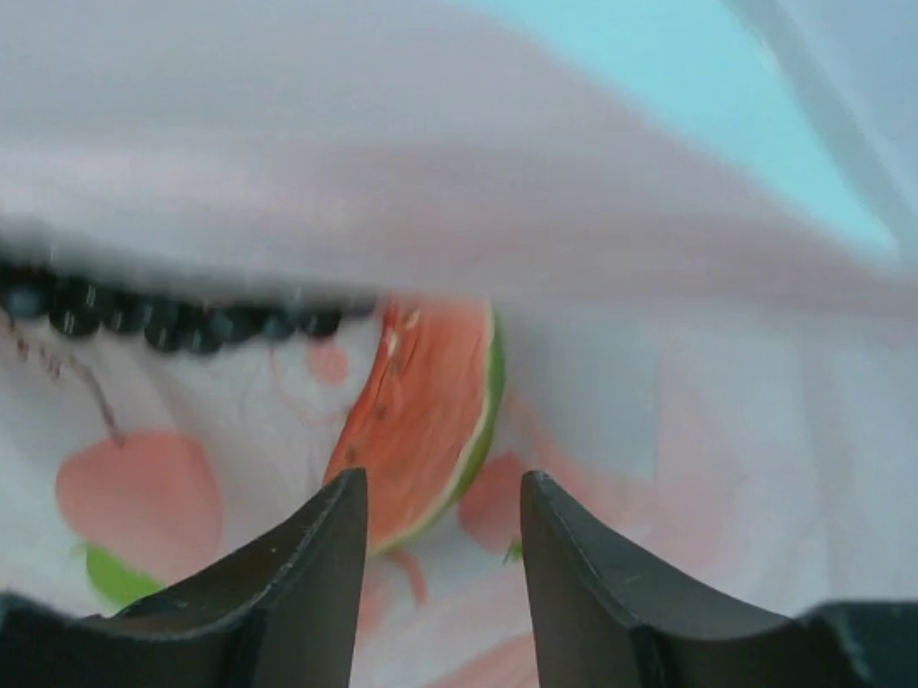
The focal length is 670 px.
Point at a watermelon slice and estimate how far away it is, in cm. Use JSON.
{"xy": [437, 420], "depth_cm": 27.8}
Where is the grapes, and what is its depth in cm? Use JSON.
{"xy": [152, 310], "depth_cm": 28.0}
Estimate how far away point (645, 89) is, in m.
0.33
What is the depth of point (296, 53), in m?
0.30
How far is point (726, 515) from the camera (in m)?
0.32
